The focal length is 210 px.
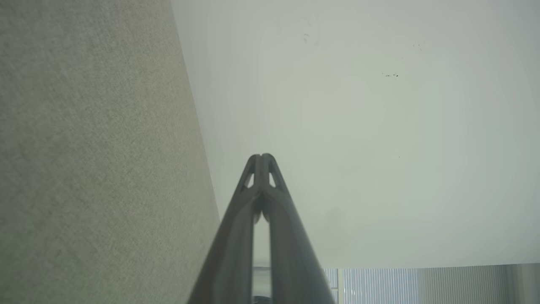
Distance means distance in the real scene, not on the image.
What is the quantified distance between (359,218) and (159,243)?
90.3 cm

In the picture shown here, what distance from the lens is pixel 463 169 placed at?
0.760 metres

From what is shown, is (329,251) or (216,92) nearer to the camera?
(216,92)

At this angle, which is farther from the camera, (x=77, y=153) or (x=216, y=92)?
(x=216, y=92)

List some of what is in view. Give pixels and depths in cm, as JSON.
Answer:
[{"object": "grey fabric", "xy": [92, 160], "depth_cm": 14.9}]

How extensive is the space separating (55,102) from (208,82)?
0.491 m

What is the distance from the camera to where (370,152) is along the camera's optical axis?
2.370 feet

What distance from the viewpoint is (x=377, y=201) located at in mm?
862

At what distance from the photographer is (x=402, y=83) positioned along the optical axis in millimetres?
582

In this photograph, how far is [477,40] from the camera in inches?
19.97

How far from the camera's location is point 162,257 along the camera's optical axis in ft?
0.810

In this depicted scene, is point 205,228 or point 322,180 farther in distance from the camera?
point 322,180

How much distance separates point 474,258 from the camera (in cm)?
101.4

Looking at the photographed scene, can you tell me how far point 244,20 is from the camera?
49.9 centimetres

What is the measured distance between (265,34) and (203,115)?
29.6 centimetres

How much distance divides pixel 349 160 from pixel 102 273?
2.386ft

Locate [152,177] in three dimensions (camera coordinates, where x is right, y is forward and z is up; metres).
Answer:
(-0.126, 0.223, -0.034)

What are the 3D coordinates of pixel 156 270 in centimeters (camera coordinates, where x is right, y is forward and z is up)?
(-13.0, 23.5, -14.4)
